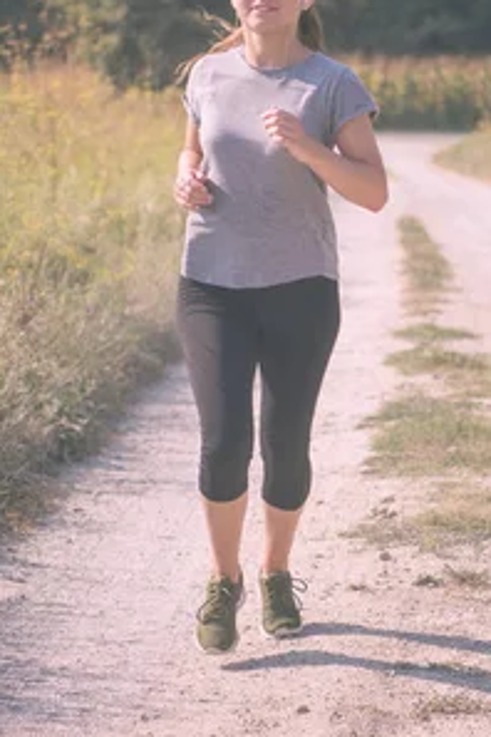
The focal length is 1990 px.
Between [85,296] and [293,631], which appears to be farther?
[85,296]

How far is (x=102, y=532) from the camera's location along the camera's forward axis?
293 inches

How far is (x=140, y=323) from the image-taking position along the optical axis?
1164 centimetres

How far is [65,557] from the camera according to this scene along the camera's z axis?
278 inches

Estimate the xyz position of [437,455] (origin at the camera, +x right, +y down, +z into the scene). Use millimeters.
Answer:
(816, 368, 8484)

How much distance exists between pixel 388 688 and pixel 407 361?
5.89 metres

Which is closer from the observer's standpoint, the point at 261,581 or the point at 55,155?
the point at 261,581

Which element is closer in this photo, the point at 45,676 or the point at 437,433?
the point at 45,676

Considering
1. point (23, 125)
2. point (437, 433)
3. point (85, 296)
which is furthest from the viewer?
point (23, 125)

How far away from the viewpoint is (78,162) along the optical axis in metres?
14.4

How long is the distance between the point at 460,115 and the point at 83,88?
3470 centimetres

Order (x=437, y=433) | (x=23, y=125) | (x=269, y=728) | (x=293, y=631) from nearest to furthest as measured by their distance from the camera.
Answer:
(x=269, y=728) < (x=293, y=631) < (x=437, y=433) < (x=23, y=125)

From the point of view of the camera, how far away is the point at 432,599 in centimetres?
627

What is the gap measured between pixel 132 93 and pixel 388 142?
23.4m

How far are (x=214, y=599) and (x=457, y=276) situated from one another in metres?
10.3

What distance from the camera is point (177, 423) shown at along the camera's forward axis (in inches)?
388

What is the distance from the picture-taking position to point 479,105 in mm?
48873

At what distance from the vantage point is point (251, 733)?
5.02m

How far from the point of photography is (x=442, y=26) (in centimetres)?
6872

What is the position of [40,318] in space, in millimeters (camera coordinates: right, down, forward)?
(-969, -236, 9499)

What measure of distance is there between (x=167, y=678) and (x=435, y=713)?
82cm

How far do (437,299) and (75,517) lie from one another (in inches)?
271

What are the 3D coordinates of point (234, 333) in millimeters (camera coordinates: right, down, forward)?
(-32, -99, 5717)
